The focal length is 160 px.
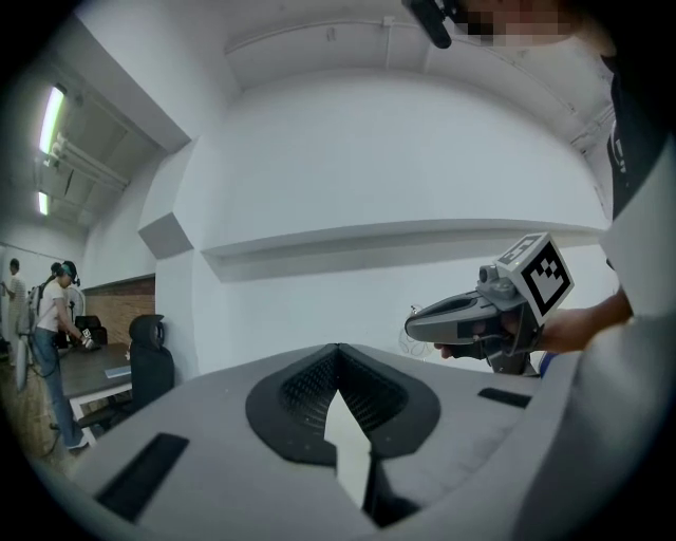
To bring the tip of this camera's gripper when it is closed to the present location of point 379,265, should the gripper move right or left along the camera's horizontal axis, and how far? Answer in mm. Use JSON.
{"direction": "right", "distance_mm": 190}

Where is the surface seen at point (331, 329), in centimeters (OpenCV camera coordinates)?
(-2.6, 28.2, 70.7)

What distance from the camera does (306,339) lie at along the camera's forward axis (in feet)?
2.33

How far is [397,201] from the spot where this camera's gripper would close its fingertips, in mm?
614

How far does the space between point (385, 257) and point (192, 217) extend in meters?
0.97

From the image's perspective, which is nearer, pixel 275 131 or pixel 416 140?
pixel 416 140

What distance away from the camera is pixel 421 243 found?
70.7 cm

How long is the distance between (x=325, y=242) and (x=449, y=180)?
0.65 meters

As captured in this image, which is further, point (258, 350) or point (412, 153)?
point (258, 350)

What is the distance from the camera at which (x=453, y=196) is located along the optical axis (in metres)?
0.56

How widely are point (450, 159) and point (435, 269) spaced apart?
55.3 cm

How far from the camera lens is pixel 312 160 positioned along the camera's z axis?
2.141 ft

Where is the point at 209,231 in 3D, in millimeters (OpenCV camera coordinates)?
(-641, -183, 668)

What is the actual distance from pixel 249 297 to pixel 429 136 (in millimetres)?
1259

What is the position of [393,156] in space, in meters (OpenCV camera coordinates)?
(0.255, -0.503, 0.610)

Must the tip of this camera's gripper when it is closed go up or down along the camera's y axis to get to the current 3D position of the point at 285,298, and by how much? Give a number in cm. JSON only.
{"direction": "down", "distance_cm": 9.4}

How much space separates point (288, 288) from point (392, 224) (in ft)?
1.81

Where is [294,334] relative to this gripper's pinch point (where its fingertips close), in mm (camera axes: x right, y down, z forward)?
(-213, 266, 611)

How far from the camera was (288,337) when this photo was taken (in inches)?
28.40

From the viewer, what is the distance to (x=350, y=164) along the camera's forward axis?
626mm

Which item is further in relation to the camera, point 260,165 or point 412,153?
point 260,165

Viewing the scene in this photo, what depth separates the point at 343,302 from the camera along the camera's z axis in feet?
2.35

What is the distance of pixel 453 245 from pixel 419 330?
0.74 m

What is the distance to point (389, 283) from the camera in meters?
0.70

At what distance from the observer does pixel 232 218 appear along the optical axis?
659mm
